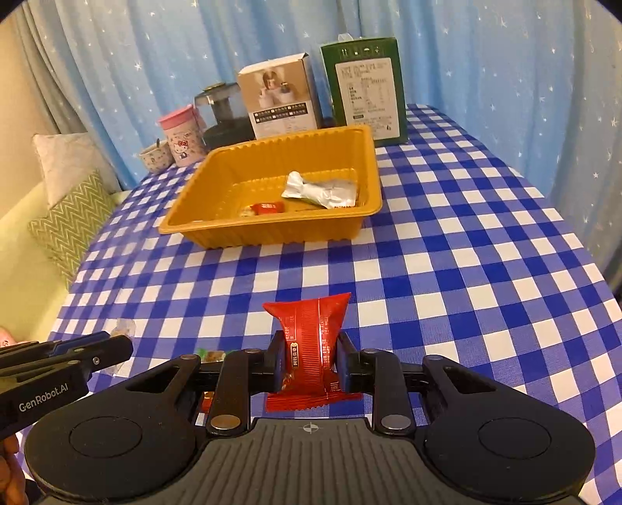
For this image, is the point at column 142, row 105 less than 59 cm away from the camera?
No.
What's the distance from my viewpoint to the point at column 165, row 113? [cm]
Roughly 87.5 cm.
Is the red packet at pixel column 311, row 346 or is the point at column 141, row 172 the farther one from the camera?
The point at column 141, row 172.
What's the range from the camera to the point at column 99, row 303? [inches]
Roughly 14.0 in.
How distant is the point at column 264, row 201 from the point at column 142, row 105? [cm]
Roughly 88.3 cm.
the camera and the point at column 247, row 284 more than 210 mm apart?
Yes.
